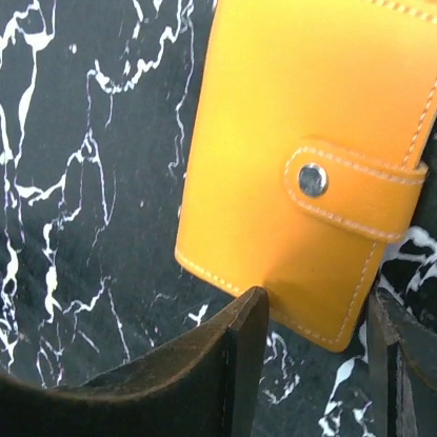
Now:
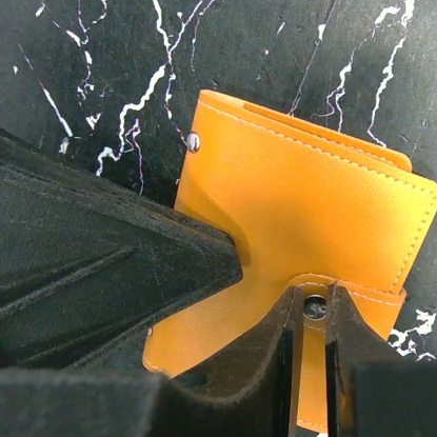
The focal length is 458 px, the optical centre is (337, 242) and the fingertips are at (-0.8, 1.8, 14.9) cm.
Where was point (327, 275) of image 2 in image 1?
[328, 139]
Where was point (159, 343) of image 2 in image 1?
[186, 232]
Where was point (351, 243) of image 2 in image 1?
[356, 98]
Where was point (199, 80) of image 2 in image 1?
out of view
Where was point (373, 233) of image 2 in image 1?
[382, 83]
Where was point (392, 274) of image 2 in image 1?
[405, 139]
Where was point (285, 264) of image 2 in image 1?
[285, 126]
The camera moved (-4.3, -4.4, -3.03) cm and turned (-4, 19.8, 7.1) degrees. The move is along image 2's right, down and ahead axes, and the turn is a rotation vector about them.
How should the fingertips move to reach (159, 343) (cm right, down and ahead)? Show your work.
Match in image 1: (186, 232)
Lens distortion: small
Without the rotation = (186, 232) rotated by (4, -19.8, -7.1) degrees = (-24, 228)
Disparity in x = -24 - 159 = -183 px
Pixels from centre = -24 - 337 = -361 px
Depth = (focal length × move right - pixels from centre × move ahead) / disparity = (458 × (-4.3) - (-361) × (-3.03)) / (-183) = (-1969.4 - 1093.83) / (-183) = -3063.23 / (-183) = 16.7 cm
Right of the camera = (x - centre x) × depth / focal length = (159 - 337) × 16.7 / 458 = -6.5 cm
Down from the camera = (y - centre y) × depth / focal length = (343 - 242) × 16.7 / 458 = 3.7 cm
From the fingertips = (right, down, depth) - fingertips = (-6.5, 3.7, 16.7) - (-0.8, 1.8, 14.9) = (-5.7, 1.9, 1.8) cm
Between the fingers? no
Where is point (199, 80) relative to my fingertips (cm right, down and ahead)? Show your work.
Match in image 1: out of view, so can't triangulate
Estimated depth ≈ 14.8 cm
Right of the camera = (x - centre x) × depth / focal length = (199 - 337) × 14.8 / 458 = -4.5 cm
Down from the camera = (y - centre y) × depth / focal length = (80 - 242) × 14.8 / 458 = -5.2 cm
From the fingertips = (right, down, depth) - fingertips = (-4.5, -5.2, 14.8) - (-0.8, 1.8, 14.9) = (-3.7, -7.0, -0.1) cm
Between the fingers? no
